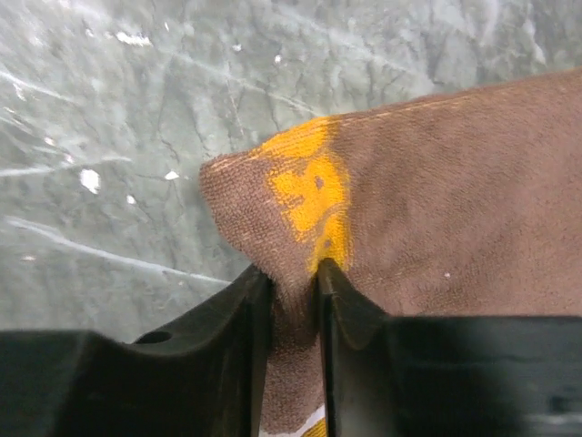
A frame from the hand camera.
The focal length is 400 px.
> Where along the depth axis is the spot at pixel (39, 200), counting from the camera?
~0.147 metres
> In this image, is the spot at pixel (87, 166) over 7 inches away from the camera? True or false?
false
